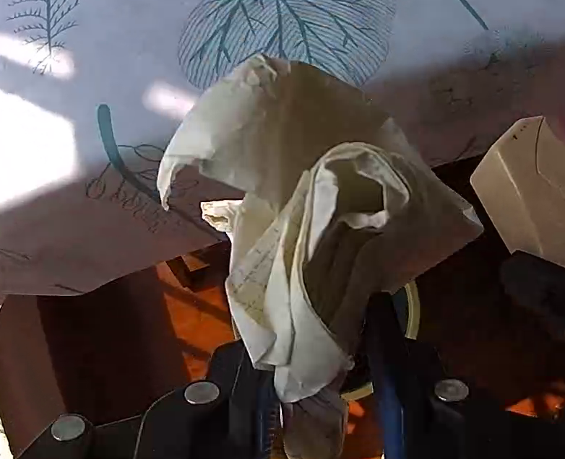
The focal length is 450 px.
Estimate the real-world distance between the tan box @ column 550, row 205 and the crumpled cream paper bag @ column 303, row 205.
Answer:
0.080 metres
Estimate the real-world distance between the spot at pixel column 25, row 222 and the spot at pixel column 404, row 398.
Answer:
0.189 metres
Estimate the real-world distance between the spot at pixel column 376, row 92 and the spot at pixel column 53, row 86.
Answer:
0.146 metres
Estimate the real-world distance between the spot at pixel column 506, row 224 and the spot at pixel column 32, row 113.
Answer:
0.196 metres
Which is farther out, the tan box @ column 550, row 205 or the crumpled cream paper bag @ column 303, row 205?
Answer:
the tan box
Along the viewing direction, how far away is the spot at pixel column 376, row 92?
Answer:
0.184 metres
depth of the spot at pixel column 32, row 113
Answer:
0.177 metres
